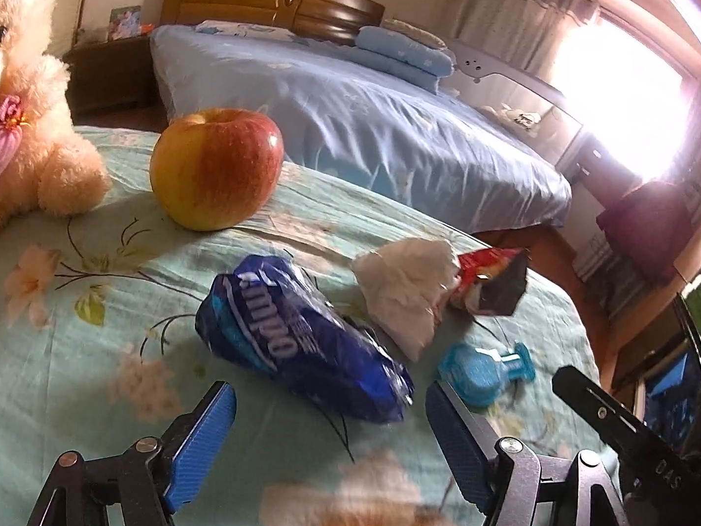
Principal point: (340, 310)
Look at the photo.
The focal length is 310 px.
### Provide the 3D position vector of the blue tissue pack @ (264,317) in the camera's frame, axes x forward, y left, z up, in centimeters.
(12.6, 2.7, -0.5)

